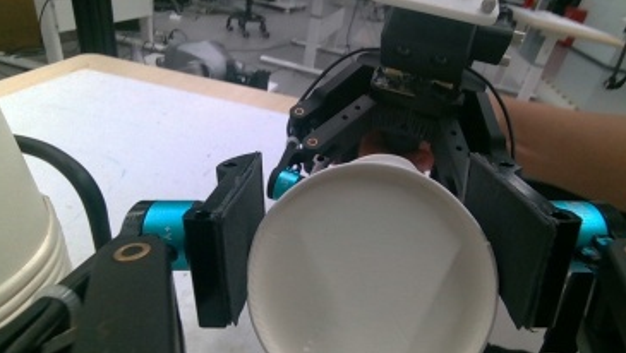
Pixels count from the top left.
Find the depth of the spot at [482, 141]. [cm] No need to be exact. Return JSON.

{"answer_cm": 18}

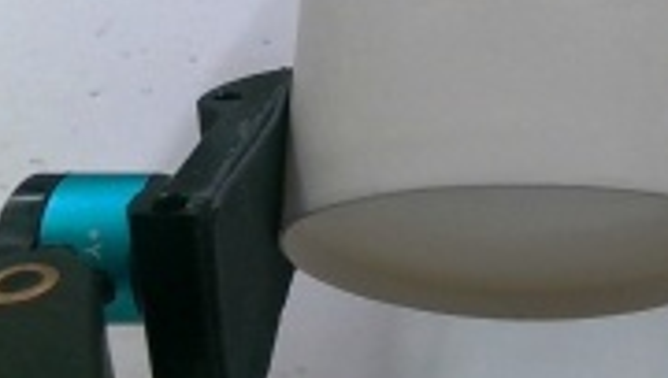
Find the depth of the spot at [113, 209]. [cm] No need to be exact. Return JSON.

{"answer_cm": 9}

